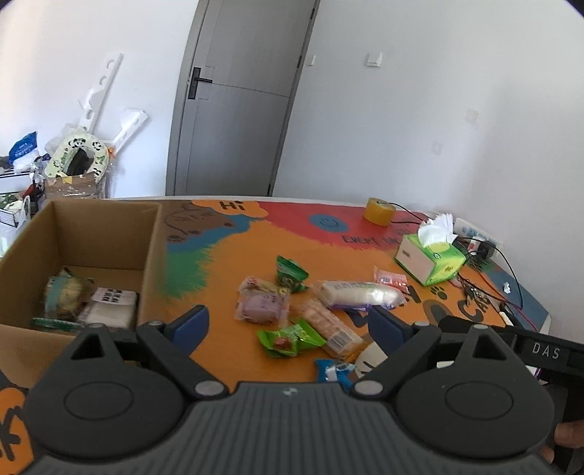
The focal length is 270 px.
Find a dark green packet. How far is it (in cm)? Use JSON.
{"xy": [290, 274], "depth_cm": 35.4}
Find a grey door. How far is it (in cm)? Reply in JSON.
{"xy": [234, 102], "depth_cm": 175.6}
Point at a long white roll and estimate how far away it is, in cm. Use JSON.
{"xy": [360, 295], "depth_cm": 35.6}
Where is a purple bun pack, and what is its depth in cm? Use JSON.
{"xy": [261, 305], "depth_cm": 30.6}
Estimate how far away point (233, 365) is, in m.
0.252
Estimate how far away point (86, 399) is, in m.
0.044
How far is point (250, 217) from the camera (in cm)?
55.9
